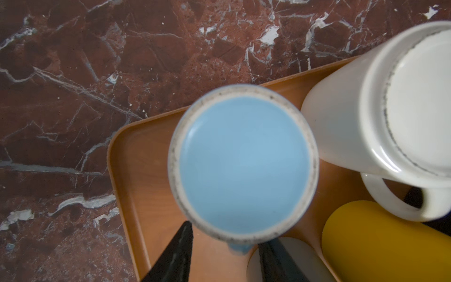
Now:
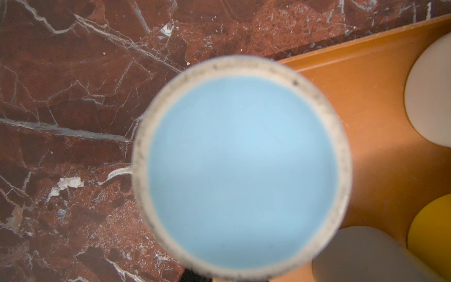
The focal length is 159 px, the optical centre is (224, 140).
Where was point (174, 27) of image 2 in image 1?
[118, 76]
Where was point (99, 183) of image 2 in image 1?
[49, 214]
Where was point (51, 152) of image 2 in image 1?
[4, 187]
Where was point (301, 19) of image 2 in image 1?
[218, 69]
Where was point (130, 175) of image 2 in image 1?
[79, 205]
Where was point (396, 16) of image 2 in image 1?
[287, 67]
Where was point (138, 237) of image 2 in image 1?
[86, 266]
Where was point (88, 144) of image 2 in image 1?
[41, 178]
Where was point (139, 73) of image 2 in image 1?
[89, 113]
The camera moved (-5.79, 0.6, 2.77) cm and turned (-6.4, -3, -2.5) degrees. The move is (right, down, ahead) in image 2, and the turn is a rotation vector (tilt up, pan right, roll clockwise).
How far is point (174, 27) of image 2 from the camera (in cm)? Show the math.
Match in image 1: (118, 76)
Lens distortion: small, but non-square pixels can throw off triangulation
Depth ≈ 14.2 cm
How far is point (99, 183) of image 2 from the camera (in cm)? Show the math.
Match in image 1: (49, 214)
Lens distortion: small
With the camera's turn undone = (49, 214) rotated by (6.4, 3, 2.5) degrees = (70, 183)
Parallax in x = 70 - 99 = -29 px
Pixels from centre = 70 - 224 = -154 px
Depth = (focal length * move right - pixels from centre * move ahead) / parallax = (159 * (-5.79) - (-154) * 2.77) / (-29) = (-920.61 - (-426.58)) / (-29) = -494.03 / (-29) = 17.0 cm
